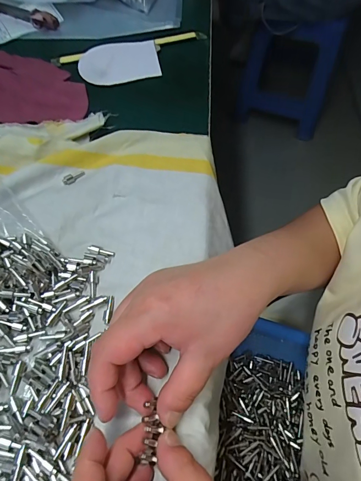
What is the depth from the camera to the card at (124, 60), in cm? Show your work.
Edge pixels: (78, 70), (157, 56)
Real size parallel to the image plane ≈ 10.0 cm
Apparent size = sqrt((157 - 78)^2 + (70 - 56)^2) = 80 px
Focal length ≈ 330 px
Depth = focal length * real size / apparent size = 330 * 10.0 / 80 = 41.2 cm
